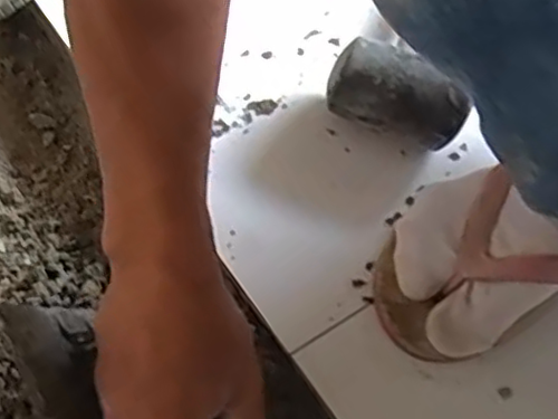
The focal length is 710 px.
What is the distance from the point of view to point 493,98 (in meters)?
0.306

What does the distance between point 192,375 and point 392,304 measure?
0.622 feet

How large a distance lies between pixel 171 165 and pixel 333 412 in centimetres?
22.3

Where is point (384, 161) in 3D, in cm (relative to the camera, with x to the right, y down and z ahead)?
(7.5, -3.6, 54.5)

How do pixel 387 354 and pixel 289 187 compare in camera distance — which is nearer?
pixel 387 354

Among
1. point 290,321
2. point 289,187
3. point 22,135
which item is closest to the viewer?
point 290,321

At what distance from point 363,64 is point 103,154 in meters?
0.238

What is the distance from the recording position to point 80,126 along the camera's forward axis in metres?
0.573

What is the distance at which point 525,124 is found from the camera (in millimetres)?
327

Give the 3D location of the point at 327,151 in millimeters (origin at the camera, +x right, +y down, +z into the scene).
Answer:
(34, -44, 543)

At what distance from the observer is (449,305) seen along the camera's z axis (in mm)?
459

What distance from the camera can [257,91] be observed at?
559mm

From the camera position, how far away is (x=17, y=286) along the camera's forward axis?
511 millimetres

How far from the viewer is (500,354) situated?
477 millimetres

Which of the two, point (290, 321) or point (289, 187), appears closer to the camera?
point (290, 321)

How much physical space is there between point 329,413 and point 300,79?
0.255 metres

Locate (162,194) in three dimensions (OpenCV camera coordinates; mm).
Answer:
(-51, -6, 307)

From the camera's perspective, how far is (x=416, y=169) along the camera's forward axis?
21.27 inches

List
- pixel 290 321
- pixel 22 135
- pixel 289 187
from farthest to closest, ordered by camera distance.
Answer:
pixel 22 135, pixel 289 187, pixel 290 321

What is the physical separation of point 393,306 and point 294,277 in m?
0.066

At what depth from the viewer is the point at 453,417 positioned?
1.512ft

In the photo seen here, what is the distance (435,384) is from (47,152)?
0.340 meters
